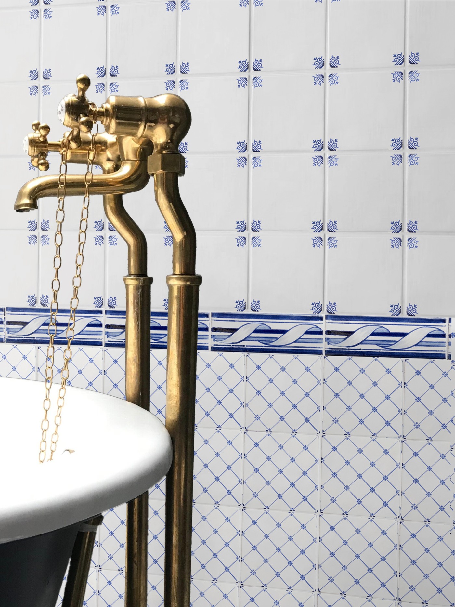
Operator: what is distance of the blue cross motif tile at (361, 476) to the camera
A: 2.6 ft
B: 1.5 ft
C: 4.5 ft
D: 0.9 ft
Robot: C
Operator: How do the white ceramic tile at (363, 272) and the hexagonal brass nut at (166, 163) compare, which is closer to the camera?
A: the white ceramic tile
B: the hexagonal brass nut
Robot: B
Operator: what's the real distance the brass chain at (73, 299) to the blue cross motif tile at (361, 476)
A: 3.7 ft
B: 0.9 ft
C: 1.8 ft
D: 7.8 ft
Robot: C
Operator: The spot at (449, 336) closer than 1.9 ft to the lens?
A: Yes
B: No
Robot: B
